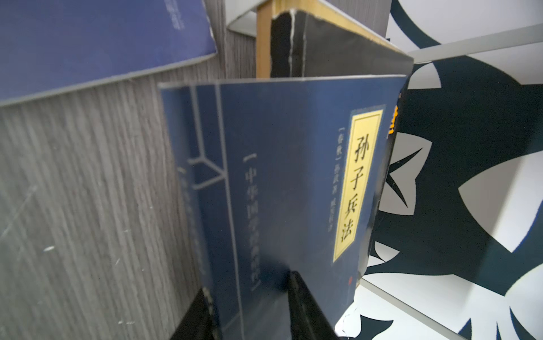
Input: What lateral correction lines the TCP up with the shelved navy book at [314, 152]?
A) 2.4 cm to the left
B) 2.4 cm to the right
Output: B
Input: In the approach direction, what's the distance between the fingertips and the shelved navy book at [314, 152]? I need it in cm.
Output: 1.4 cm
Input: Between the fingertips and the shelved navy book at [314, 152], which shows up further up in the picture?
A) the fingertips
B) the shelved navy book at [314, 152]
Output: B
